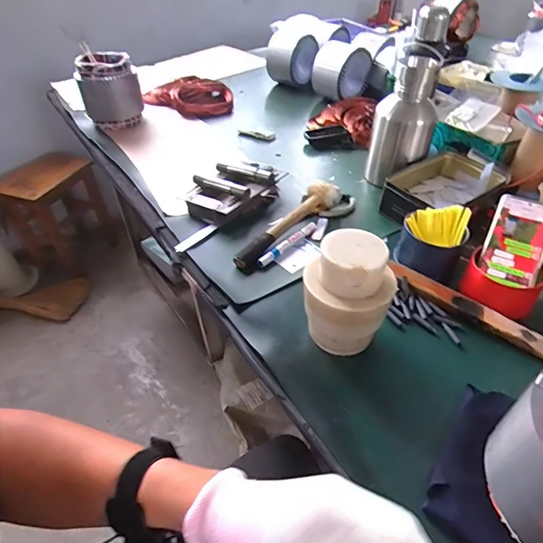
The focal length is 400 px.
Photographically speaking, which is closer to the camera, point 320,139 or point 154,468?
point 154,468

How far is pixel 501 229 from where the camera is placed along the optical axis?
0.616 meters

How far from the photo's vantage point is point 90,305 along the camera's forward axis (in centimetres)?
171.1

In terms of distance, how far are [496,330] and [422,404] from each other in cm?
17.6

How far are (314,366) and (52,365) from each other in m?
1.367

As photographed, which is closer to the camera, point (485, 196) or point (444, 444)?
point (444, 444)

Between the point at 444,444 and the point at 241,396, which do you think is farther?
the point at 241,396

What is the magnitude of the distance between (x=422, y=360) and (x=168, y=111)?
1.012 meters

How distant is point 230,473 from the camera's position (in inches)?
11.75

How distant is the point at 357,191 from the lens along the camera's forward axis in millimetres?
920

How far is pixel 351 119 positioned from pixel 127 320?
3.776 feet

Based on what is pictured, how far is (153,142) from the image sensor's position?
1225mm

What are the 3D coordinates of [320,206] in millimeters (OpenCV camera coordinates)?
(98, -129, 793)

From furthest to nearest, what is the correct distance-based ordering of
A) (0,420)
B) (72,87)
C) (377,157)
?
(72,87), (377,157), (0,420)

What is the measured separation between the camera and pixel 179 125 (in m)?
1.211

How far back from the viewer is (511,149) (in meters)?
0.915

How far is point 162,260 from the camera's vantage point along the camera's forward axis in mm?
1793

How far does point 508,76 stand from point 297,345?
3.139 feet

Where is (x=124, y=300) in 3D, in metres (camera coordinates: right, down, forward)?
(-0.615, 0.119, 1.667)

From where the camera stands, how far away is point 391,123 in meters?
0.818

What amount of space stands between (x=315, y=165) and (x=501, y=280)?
0.538 m

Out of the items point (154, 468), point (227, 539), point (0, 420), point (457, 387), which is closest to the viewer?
point (227, 539)

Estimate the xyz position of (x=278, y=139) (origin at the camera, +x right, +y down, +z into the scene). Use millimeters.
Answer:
(18, -360, 1086)
